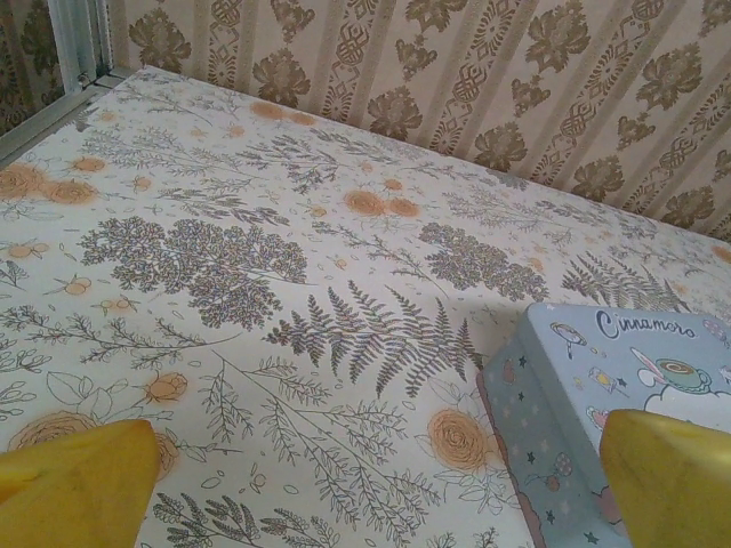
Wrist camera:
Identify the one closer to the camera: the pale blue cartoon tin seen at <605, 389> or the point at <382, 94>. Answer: The pale blue cartoon tin seen at <605, 389> is the nearer one.
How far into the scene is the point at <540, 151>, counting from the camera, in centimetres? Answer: That's 56.4 centimetres.
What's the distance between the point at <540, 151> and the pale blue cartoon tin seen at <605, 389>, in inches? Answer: About 15.9 inches, straight-line.
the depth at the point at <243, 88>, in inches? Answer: It's 21.2 inches away.
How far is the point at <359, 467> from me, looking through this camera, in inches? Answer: Around 9.7 inches.
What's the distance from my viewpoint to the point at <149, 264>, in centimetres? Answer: 30.6 centimetres.
